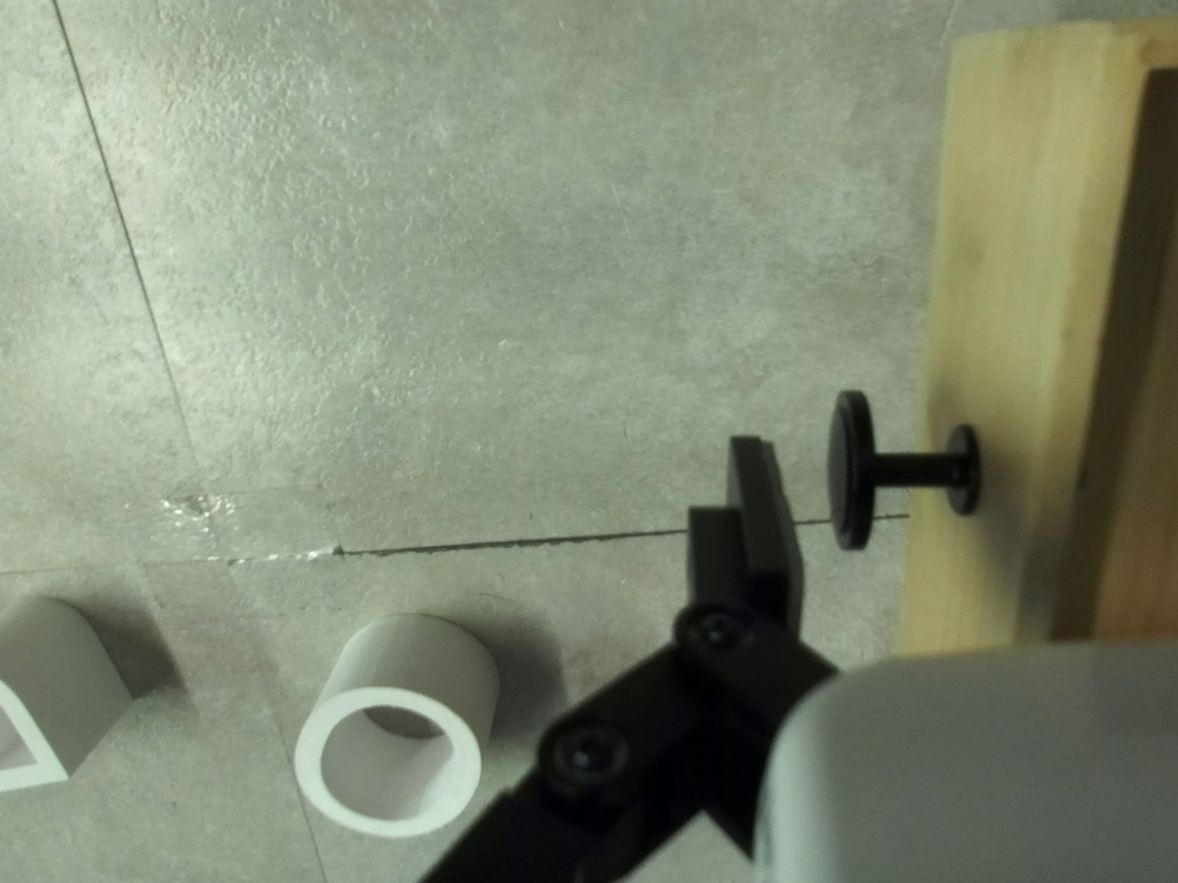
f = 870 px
the hollow white cylinder_width (inches) ... 2.2
depth reading for the hollow white cylinder (inches) ... 12.5
